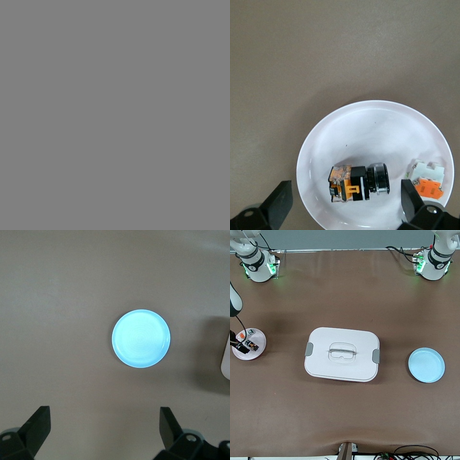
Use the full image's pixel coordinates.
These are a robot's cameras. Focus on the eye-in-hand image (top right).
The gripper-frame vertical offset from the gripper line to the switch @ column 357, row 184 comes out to 0.019 metres down.
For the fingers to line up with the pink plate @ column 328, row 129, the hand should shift 0.024 metres to the left.
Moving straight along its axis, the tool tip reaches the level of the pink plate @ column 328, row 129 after 0.062 metres.
